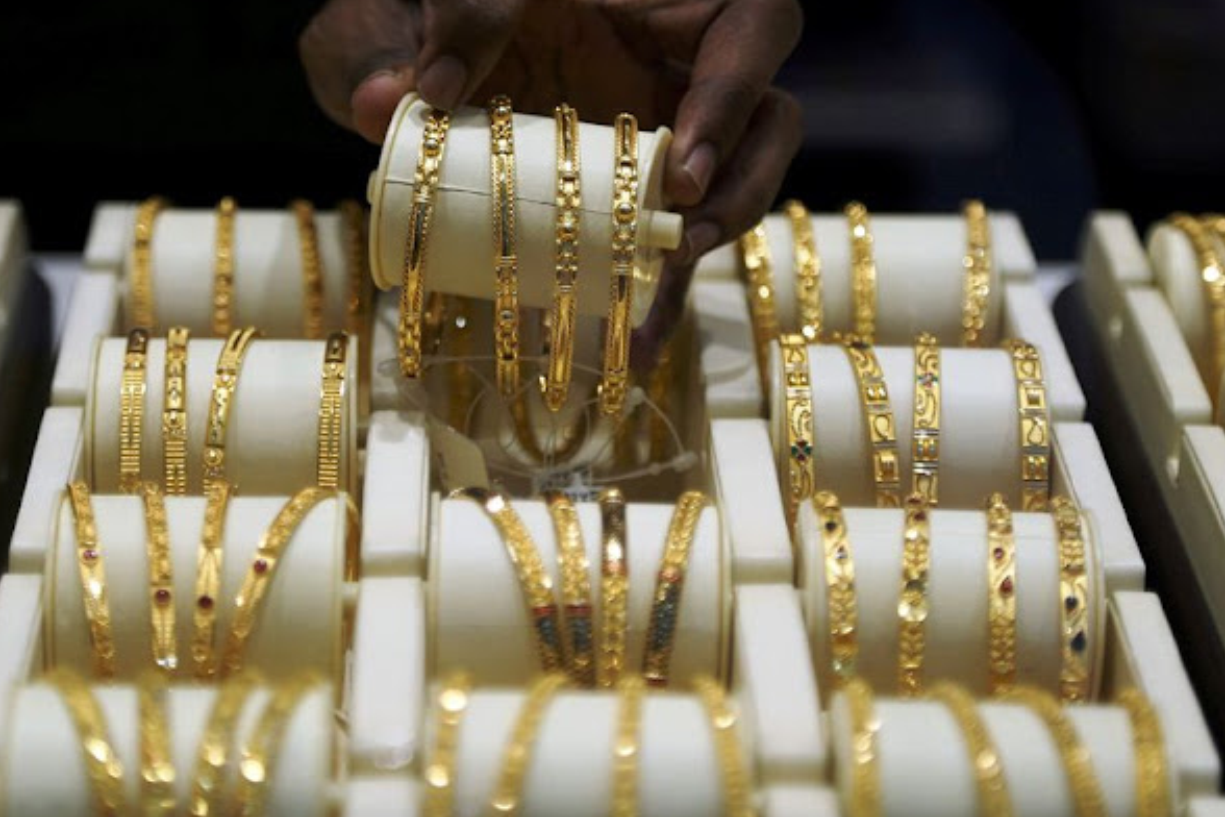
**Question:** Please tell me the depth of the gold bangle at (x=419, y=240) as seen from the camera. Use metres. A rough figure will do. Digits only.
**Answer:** 0.63

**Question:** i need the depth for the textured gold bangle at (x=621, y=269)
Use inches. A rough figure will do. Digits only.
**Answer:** 25

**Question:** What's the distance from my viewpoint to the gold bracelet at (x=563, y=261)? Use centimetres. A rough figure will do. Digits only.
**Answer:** 63

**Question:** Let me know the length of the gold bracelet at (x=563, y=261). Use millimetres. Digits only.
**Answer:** 64

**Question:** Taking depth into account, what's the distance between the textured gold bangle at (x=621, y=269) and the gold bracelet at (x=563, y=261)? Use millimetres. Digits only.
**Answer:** 12

